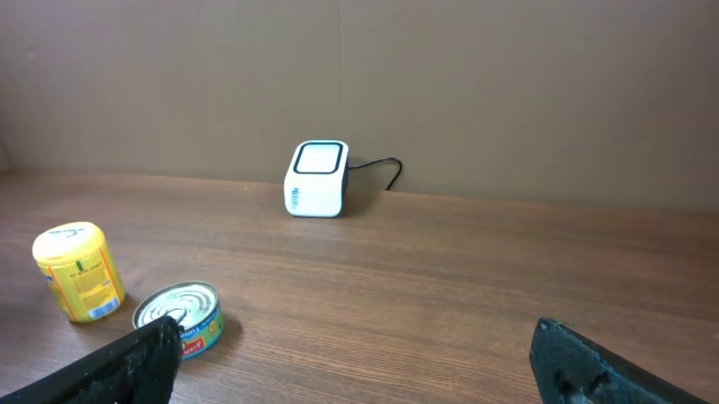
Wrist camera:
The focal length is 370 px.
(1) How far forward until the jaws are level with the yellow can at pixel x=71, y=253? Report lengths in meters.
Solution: about 0.211 meters
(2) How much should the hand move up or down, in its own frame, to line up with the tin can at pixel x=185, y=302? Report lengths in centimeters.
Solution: down 15.7 centimeters
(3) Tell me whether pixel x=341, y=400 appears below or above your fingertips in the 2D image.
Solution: below
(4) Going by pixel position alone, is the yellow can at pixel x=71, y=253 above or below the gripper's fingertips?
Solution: above
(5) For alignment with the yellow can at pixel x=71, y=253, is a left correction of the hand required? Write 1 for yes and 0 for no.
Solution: 1
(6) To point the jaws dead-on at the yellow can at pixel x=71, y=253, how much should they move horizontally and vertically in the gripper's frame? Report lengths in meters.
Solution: left 0.266 meters; down 0.113 meters
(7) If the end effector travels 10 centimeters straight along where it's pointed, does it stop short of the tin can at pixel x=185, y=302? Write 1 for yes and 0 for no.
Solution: 1
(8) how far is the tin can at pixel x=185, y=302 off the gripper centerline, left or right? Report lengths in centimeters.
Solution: left 16.1 centimeters
